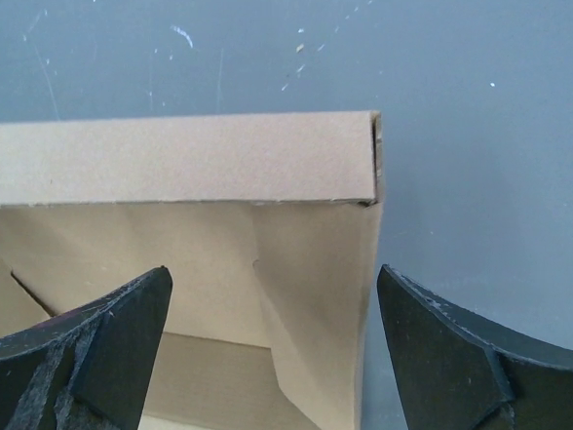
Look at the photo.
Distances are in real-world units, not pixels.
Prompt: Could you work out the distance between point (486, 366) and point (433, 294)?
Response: Roughly 4.3 centimetres in a straight line.

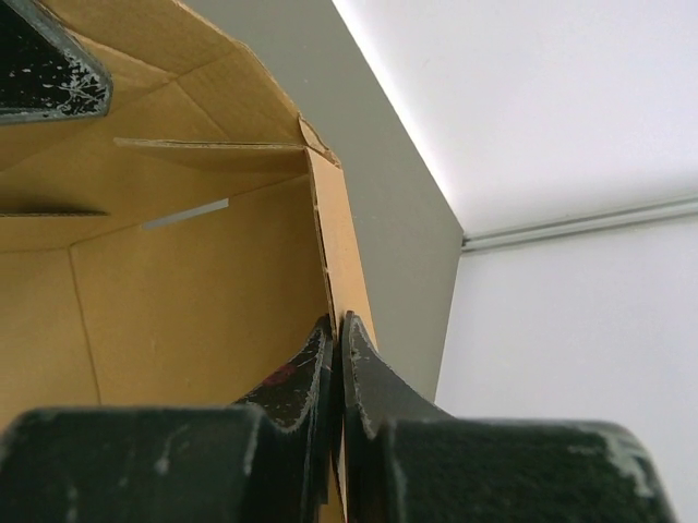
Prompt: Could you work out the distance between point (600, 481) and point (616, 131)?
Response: Roughly 69.3 centimetres in a straight line.

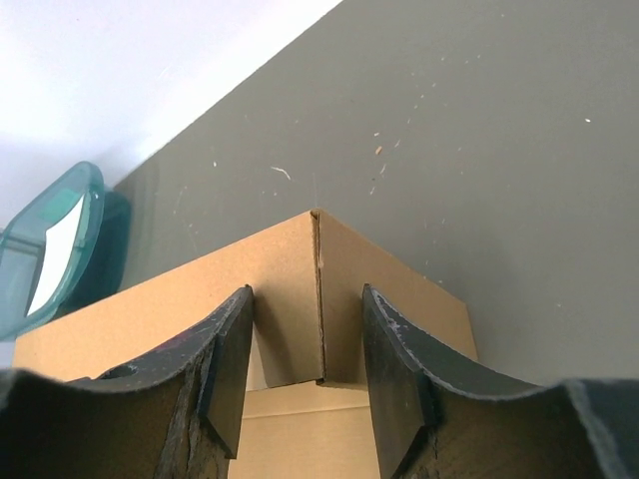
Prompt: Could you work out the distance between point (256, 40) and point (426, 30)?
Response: Roughly 26.9 centimetres in a straight line.

